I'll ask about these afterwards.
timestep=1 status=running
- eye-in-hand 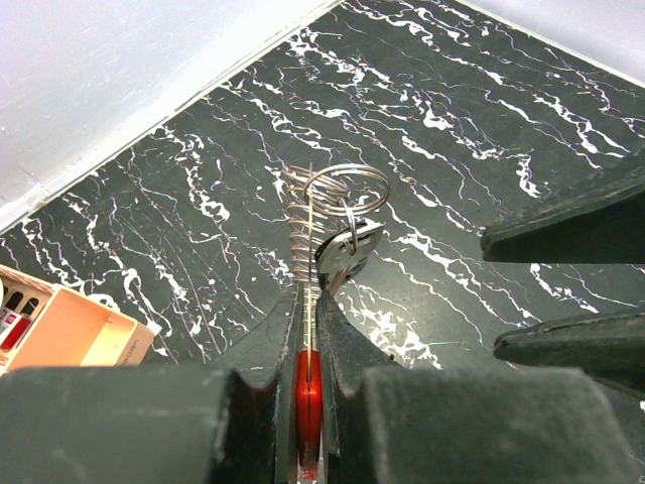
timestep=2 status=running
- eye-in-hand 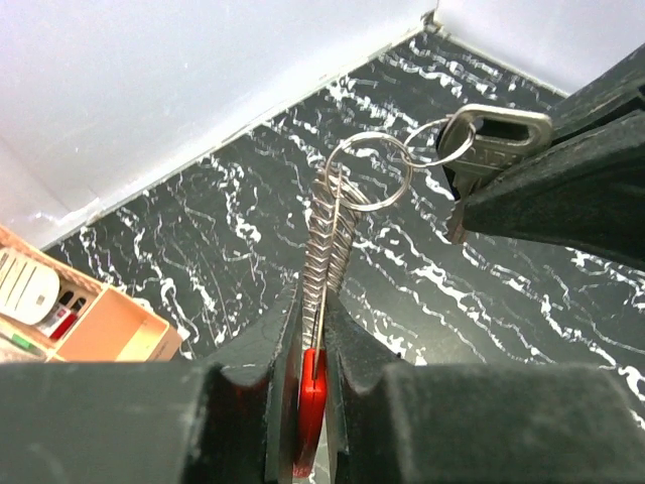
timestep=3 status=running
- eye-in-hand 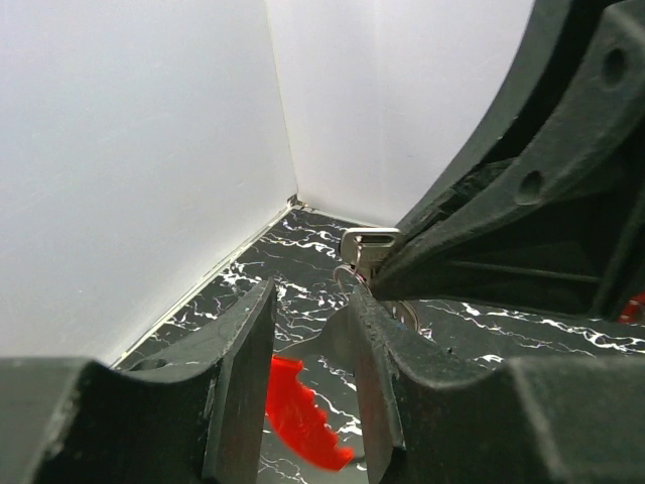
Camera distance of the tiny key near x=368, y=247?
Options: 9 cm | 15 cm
15 cm
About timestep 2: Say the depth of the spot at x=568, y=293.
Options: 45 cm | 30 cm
45 cm
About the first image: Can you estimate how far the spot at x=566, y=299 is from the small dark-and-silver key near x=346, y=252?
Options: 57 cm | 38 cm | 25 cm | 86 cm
38 cm
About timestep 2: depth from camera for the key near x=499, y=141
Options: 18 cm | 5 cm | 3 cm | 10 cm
10 cm
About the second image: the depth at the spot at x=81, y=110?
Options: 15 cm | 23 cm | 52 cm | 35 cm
52 cm
